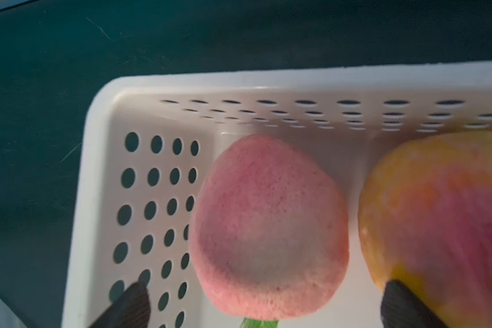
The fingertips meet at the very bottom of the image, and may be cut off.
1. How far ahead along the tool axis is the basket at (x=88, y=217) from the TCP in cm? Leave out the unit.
2.8
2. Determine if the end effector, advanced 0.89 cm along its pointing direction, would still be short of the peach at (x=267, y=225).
Yes.
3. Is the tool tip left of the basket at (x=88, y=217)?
No.
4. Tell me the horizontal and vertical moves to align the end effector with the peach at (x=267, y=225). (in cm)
right by 0.2 / up by 1.3
